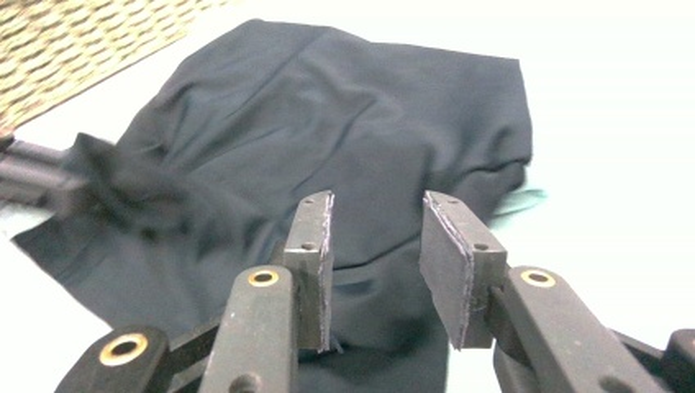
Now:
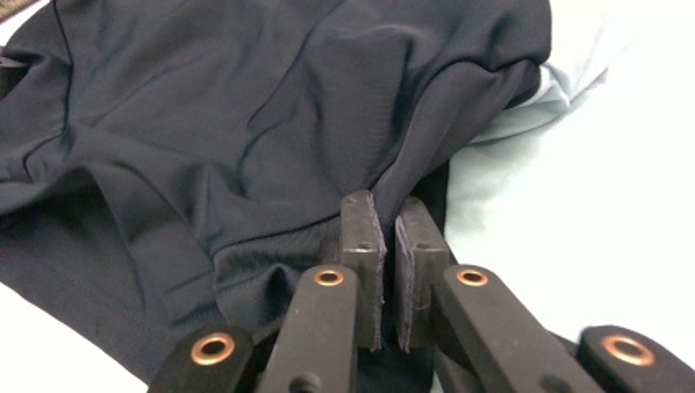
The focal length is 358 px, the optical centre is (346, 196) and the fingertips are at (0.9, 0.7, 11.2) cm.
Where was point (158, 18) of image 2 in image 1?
[228, 113]
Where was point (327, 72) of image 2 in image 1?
[361, 160]
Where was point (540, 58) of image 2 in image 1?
[524, 160]
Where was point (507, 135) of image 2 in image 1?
[506, 212]
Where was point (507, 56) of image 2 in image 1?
[502, 159]
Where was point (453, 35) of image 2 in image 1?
[464, 142]
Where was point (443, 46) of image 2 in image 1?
[456, 148]
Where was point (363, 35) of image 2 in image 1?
[393, 132]
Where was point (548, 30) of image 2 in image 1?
[533, 138]
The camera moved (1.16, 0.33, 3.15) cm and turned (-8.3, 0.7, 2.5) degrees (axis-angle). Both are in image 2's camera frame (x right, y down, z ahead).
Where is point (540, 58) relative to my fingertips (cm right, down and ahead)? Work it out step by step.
Same point in image 1: (524, 160)
Lens distortion: small
With the camera's turn undone = (524, 160) rotated by (8.3, -0.7, -2.5) degrees = (520, 99)
Shift in y = 99 - 58 = 41 px
Pixels from centre = 99 - 196 = -97 px
Depth = (focal length · move down - pixels from centre · move ahead) / shift = (358 · 0.33 - (-97) · 3.15) / 41 = (118.14 - (-305.55)) / 41 = 423.69 / 41 = 10.3 cm
Right of the camera = (x - centre x) · depth / focal length = (540 - 346) · 10.3 / 358 = 5.6 cm
Down from the camera = (y - centre y) · depth / focal length = (58 - 196) · 10.3 / 358 = -4.0 cm
From the fingertips = (right, down, depth) - fingertips = (5.6, -4.0, 10.3) - (0.9, 0.7, 11.2) = (4.7, -4.7, -0.9) cm
Is that point where the fingertips would close? no
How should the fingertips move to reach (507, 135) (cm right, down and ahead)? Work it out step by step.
Same point in image 1: (506, 212)
Lens distortion: small
With the camera's turn undone = (506, 212) rotated by (8.3, -0.7, -2.5) degrees = (501, 153)
Shift in y = 153 - 135 = 18 px
Pixels from centre = 153 - 196 = -43 px
Depth = (focal length · move down - pixels from centre · move ahead) / shift = (358 · 0.33 - (-43) · 3.15) / 18 = (118.14 - (-135.45)) / 18 = 253.59 / 18 = 14.1 cm
Right of the camera = (x - centre x) · depth / focal length = (507 - 346) · 14.1 / 358 = 6.3 cm
Down from the camera = (y - centre y) · depth / focal length = (135 - 196) · 14.1 / 358 = -2.4 cm
From the fingertips = (right, down, depth) - fingertips = (6.3, -2.4, 14.1) - (0.9, 0.7, 11.2) = (5.4, -3.1, 2.9) cm
Is that point where the fingertips would close? no
